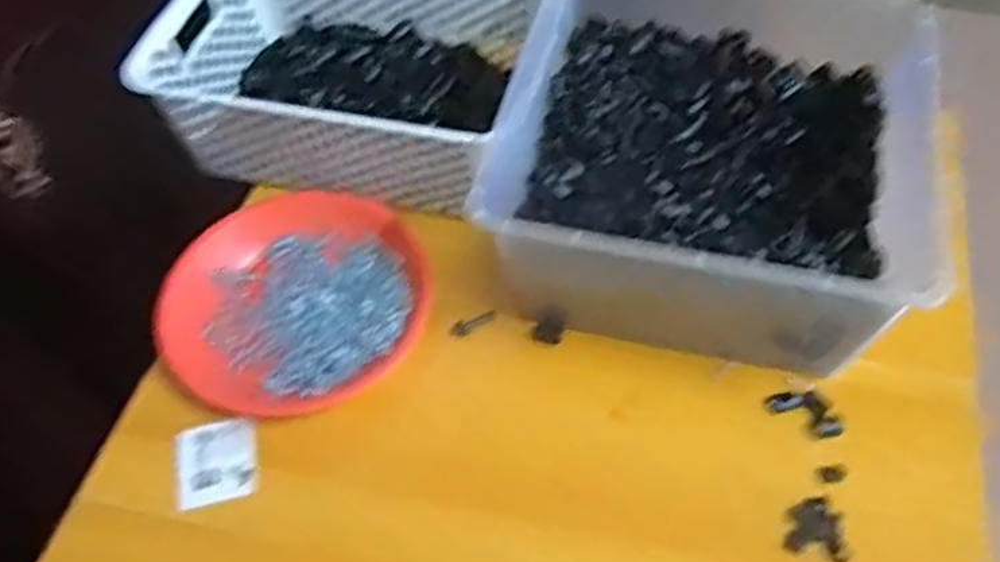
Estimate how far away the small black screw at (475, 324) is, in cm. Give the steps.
Opposite edges: (449, 332), (497, 315)
True size ~ 3.9 cm
Apparent size = sqrt((497 - 449)**2 + (332 - 315)**2) = 51 px
Focal length ~ 830 px
Distance from the camera = focal length * true size / apparent size = 830 * 3.9 / 51 = 63.5 cm
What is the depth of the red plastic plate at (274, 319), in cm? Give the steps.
Opposite edges: (155, 305), (430, 305)
True size ~ 21.0 cm
Apparent size = 430 - 155 = 275 px
Distance from the camera = focal length * true size / apparent size = 830 * 21.0 / 275 = 63.4 cm
